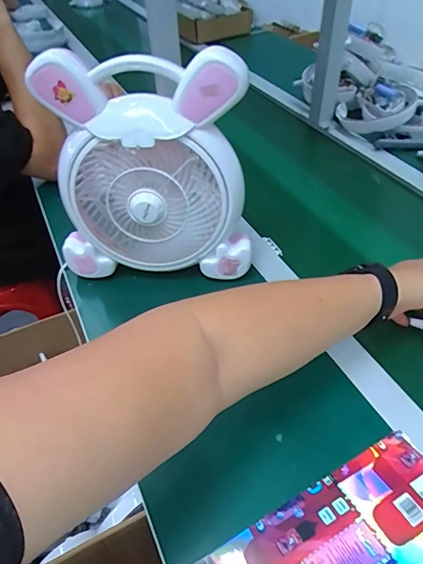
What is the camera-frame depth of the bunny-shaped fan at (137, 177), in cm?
49.1
